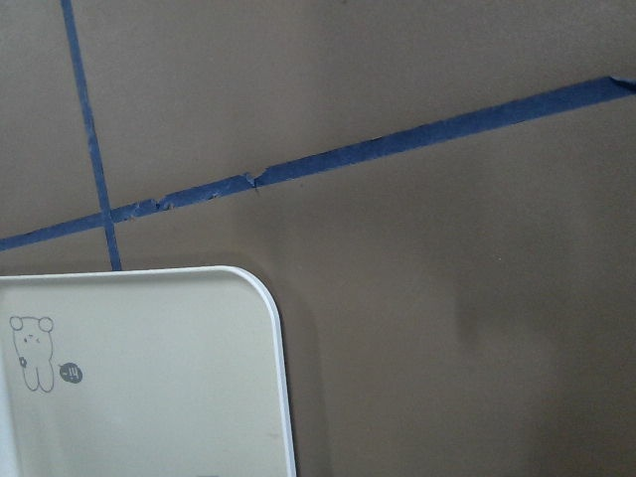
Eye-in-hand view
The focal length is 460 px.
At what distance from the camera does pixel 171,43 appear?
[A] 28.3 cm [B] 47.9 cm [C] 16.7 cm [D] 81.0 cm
A
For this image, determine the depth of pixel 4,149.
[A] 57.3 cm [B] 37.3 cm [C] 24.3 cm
B
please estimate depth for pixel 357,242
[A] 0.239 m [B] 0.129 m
A
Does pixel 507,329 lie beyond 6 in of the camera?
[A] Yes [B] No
A
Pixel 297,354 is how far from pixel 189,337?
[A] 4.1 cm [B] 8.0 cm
B
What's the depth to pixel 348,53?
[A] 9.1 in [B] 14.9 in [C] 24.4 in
A
